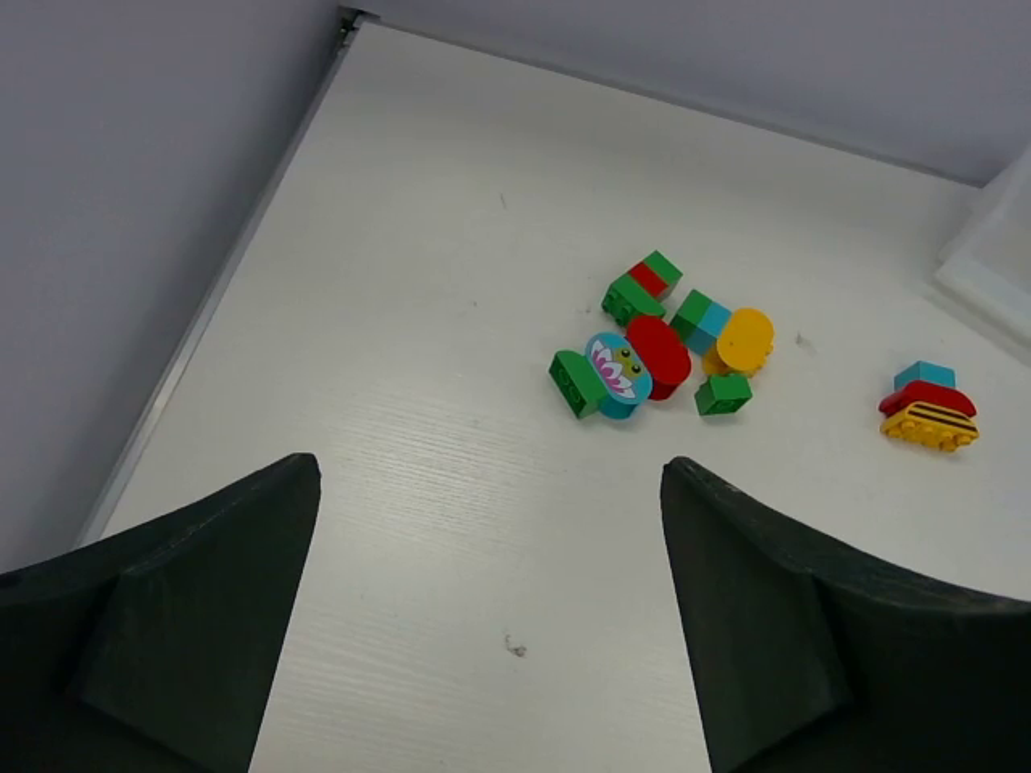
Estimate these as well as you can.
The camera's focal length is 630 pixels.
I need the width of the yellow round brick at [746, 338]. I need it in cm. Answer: 3.9 centimetres.
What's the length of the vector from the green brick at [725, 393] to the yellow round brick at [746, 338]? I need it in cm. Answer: 5.5 centimetres.
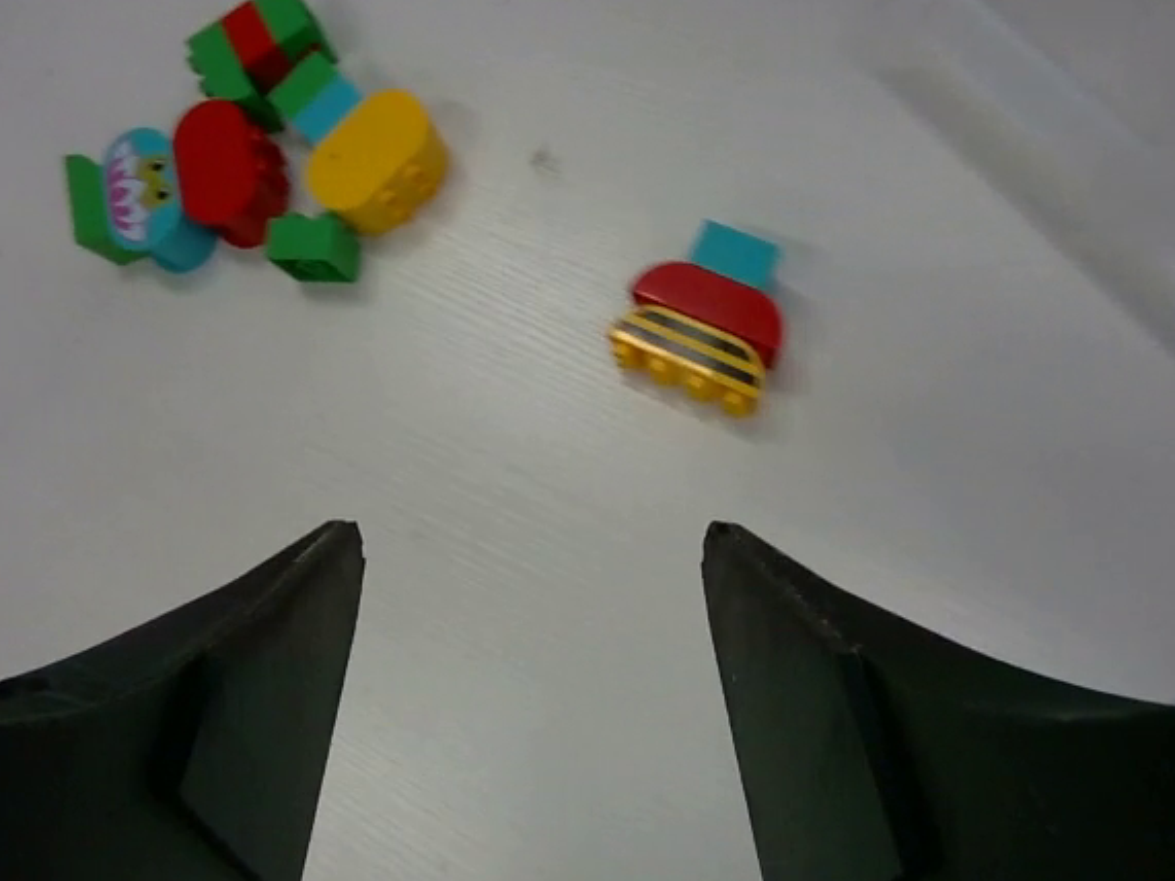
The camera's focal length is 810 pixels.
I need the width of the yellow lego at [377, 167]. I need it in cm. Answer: 5.7 centimetres.
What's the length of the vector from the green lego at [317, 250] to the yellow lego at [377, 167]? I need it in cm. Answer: 4.4 centimetres.
